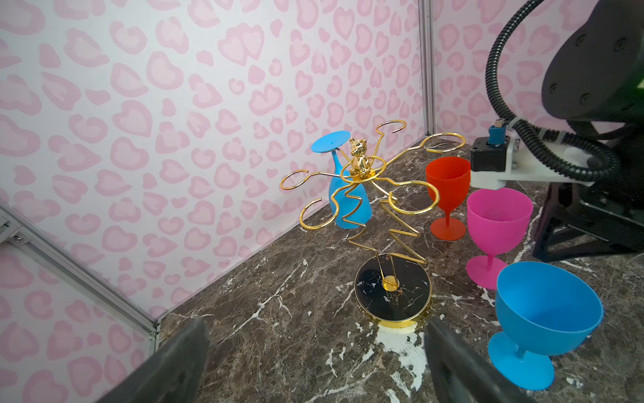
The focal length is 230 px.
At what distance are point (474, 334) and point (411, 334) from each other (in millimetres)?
101

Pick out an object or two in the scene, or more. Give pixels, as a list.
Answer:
- pink wine glass (498,223)

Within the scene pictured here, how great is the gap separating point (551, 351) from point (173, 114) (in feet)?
2.49

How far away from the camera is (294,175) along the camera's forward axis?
2.461ft

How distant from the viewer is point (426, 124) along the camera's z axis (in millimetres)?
945

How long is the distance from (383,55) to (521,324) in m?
0.77

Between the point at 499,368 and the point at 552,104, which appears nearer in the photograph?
the point at 552,104

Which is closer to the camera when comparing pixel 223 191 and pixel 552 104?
pixel 552 104

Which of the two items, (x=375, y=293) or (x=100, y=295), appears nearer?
(x=375, y=293)

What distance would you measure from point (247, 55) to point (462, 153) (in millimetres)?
723

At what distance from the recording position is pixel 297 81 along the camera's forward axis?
25.81 inches

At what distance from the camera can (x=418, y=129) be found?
3.077ft

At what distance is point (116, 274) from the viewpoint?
0.60 metres

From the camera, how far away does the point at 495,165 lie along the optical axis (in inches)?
9.14

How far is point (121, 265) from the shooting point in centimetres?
59.9

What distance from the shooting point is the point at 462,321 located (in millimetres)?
404

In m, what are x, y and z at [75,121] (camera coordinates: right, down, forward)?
(-0.497, -0.156, 0.471)

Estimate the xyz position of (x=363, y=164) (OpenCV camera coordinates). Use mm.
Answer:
(70, -48, 317)
